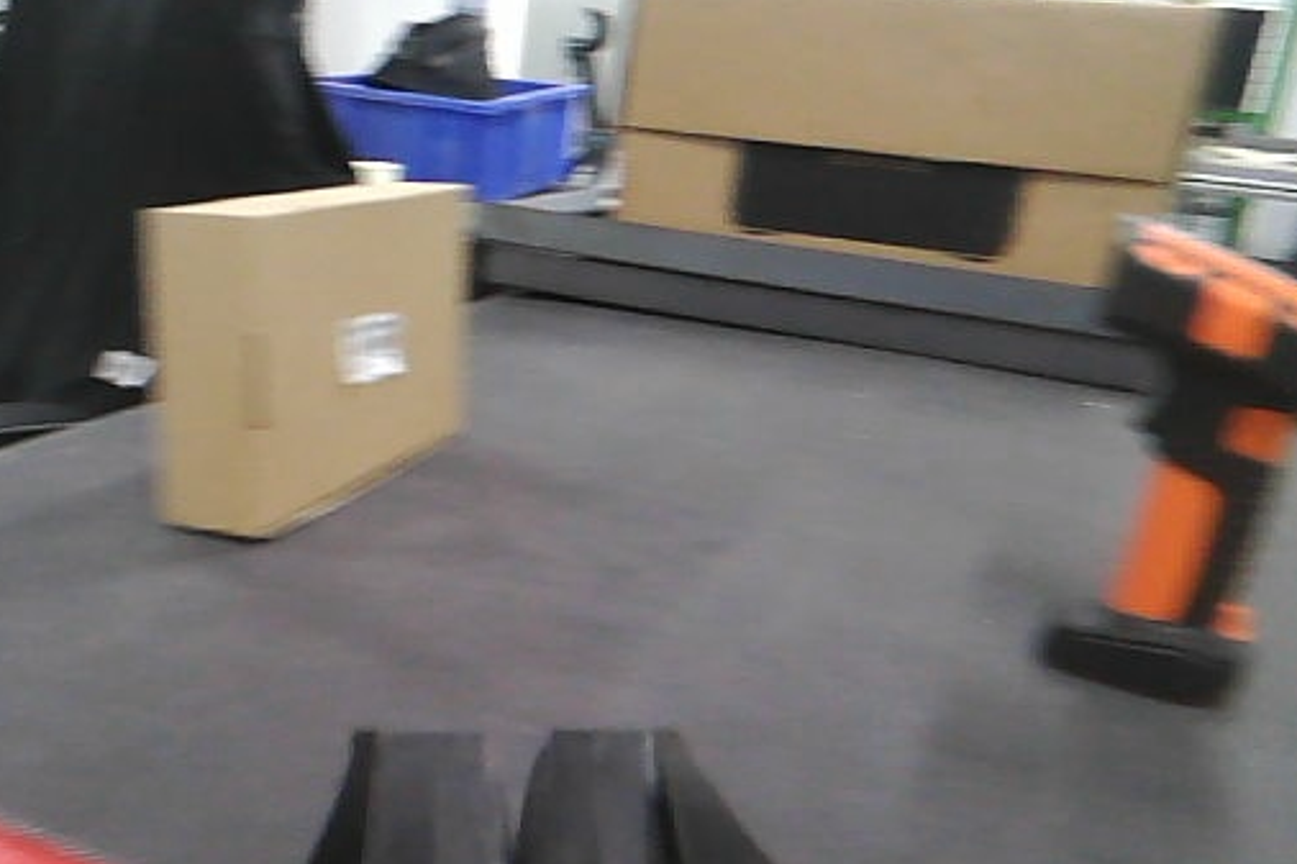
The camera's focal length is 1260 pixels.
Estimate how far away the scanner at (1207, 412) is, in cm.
49.7
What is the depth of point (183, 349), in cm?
58.2
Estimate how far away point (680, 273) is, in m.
1.14
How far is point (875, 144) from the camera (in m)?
1.19
